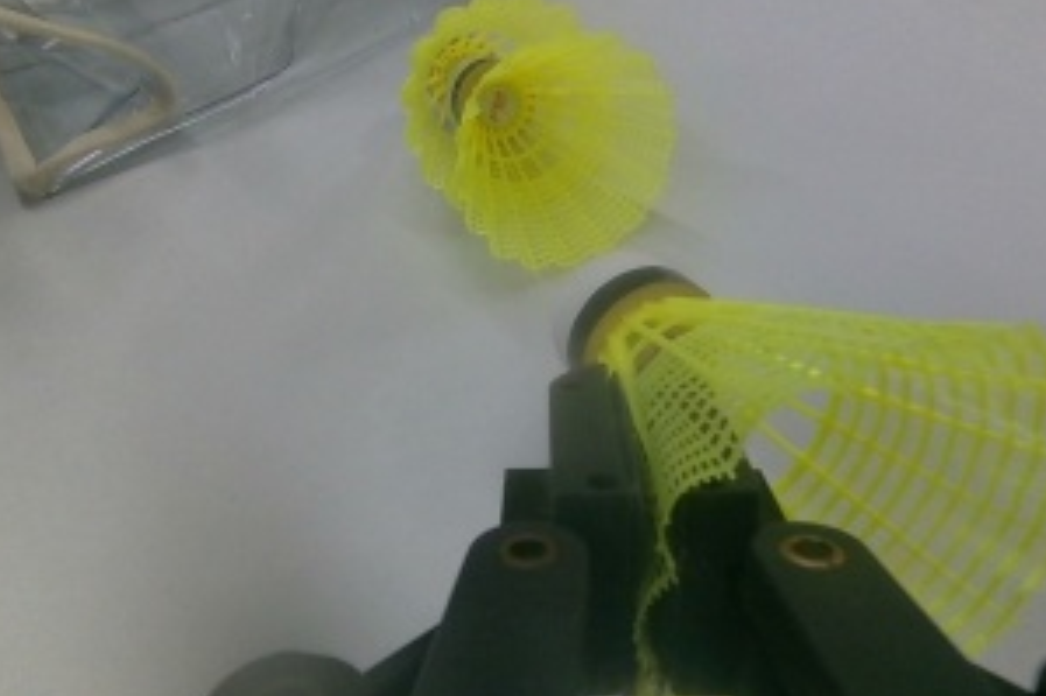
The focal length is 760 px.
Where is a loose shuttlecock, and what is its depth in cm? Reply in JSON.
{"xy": [550, 120], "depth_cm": 23.5}
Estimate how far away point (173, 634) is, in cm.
17.1
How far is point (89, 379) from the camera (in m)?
0.227
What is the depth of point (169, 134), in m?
0.302
